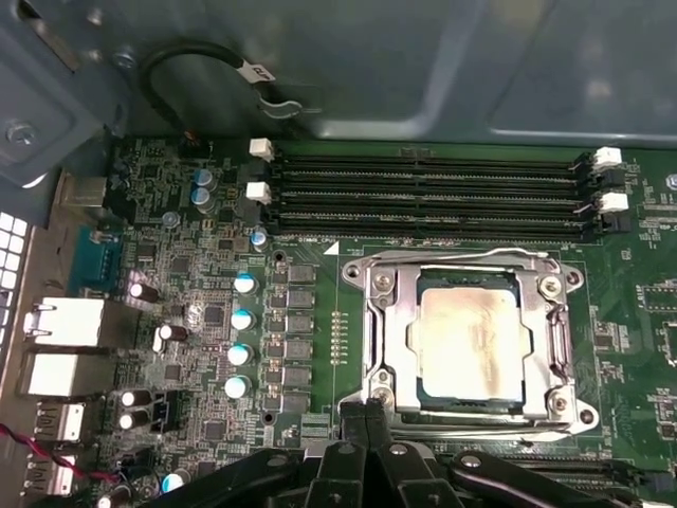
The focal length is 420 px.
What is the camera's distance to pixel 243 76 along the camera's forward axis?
0.157 meters

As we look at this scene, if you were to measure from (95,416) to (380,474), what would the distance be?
11.8 cm

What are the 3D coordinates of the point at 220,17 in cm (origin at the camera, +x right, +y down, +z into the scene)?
(-3.7, -7.6, 13.2)

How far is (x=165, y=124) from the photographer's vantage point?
0.184m

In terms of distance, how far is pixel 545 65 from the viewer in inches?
5.75

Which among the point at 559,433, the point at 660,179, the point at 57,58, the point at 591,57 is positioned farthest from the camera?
the point at 660,179

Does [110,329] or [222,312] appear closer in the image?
[110,329]

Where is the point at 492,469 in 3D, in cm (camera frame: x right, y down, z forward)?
(3.9, 5.2, 10.3)

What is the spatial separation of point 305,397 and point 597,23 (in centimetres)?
16.0

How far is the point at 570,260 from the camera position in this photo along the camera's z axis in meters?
0.181

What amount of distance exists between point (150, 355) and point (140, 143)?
98 millimetres

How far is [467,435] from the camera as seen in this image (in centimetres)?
16.2

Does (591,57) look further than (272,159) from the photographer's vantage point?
No

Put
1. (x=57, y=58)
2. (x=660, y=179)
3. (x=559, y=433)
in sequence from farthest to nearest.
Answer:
1. (x=660, y=179)
2. (x=559, y=433)
3. (x=57, y=58)

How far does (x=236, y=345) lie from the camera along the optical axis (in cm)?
16.5

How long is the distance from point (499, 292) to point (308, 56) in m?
0.117

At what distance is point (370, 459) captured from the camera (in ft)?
0.374

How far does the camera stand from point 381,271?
174 mm

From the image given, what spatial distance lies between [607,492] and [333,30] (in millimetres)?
192

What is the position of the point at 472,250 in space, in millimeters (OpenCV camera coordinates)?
(59, -3, 181)

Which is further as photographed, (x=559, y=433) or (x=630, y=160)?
(x=630, y=160)

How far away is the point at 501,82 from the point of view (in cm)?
15.5
